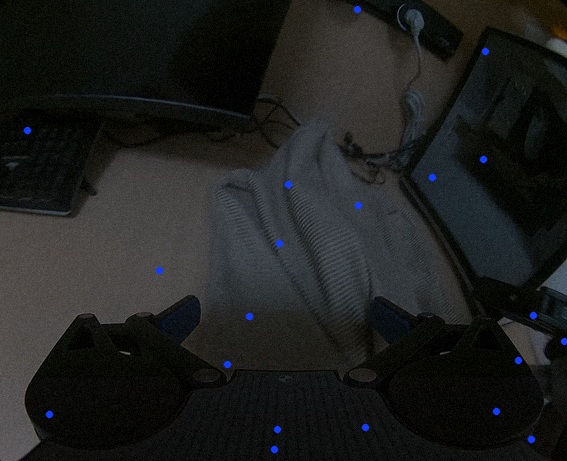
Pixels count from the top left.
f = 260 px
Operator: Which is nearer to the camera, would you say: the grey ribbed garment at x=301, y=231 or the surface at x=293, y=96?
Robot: The grey ribbed garment at x=301, y=231 is the nearer one.
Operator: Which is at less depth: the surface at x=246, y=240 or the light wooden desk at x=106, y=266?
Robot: The light wooden desk at x=106, y=266 sits closer.
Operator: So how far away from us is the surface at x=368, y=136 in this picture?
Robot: Around 509 mm.
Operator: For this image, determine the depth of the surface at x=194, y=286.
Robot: 218 mm or so.
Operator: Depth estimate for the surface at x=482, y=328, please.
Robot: Somewhere near 74 mm.
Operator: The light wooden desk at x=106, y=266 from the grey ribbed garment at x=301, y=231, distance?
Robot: They're about 185 mm apart.
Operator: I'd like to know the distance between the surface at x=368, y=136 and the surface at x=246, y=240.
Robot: Around 396 mm, point to point.
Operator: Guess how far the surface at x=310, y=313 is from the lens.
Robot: 217 mm.
